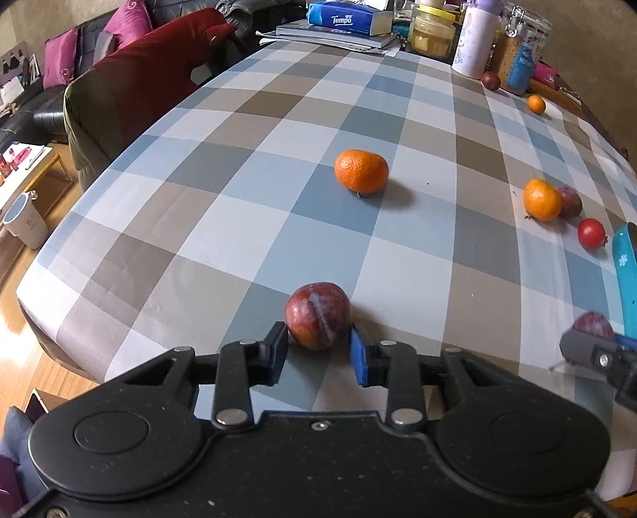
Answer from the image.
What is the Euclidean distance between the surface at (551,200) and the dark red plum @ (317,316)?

Approximately 0.241 meters

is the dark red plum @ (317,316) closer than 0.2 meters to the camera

Yes

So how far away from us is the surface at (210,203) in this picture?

Approximately 0.229 meters

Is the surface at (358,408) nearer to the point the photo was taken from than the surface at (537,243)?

Yes

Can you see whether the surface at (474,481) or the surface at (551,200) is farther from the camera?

The surface at (551,200)

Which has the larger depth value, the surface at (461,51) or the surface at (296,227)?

The surface at (461,51)

